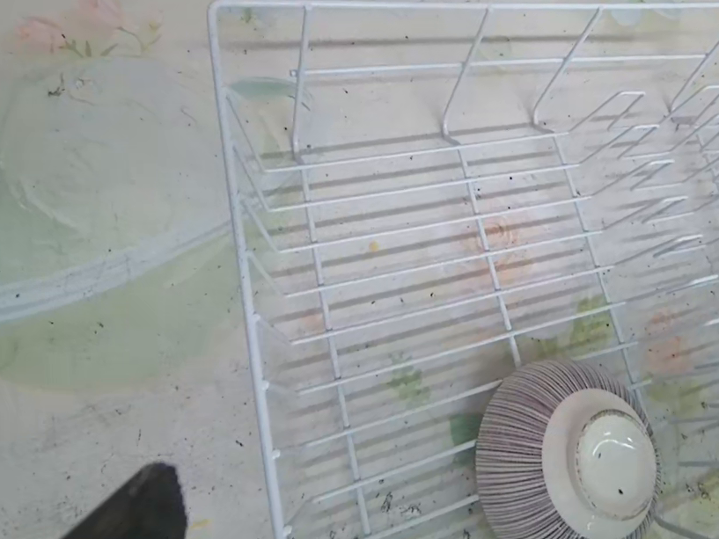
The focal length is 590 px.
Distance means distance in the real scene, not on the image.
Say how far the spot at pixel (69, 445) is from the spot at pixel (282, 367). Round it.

4 inches

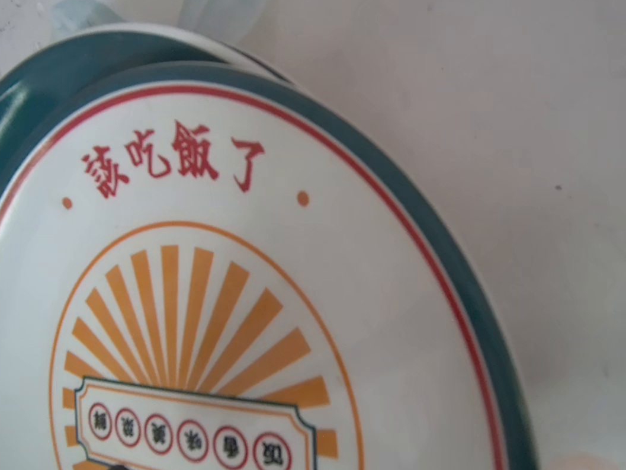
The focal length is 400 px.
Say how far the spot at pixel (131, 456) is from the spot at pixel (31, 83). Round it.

4 inches

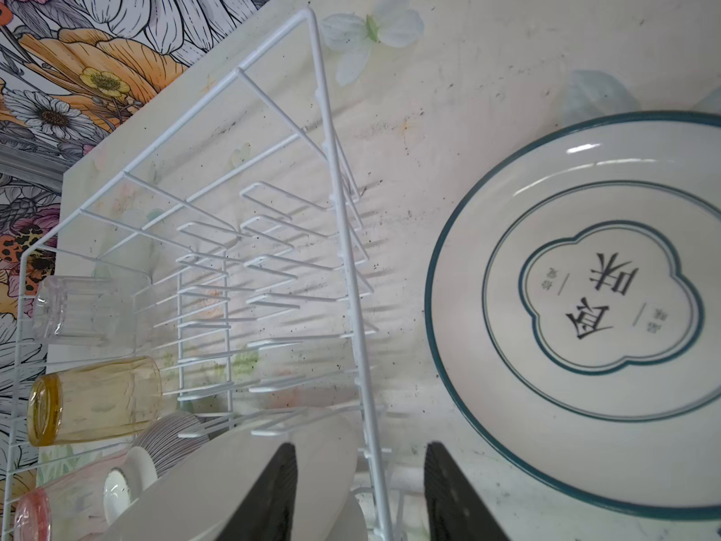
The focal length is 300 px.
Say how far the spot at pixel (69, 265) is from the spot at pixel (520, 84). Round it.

31 inches

